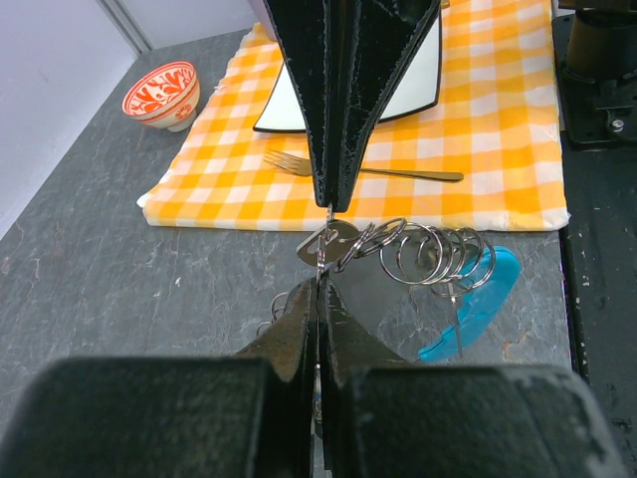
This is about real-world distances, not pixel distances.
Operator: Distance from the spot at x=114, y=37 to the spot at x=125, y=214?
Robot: Around 482mm
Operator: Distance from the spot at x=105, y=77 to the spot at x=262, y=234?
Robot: Around 580mm
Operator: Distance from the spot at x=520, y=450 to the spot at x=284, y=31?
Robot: Around 92mm
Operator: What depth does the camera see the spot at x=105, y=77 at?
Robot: Around 742mm
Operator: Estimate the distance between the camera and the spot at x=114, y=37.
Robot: Around 763mm
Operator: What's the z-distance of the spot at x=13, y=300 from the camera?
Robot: Around 472mm
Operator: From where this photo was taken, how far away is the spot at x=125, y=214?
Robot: Around 496mm
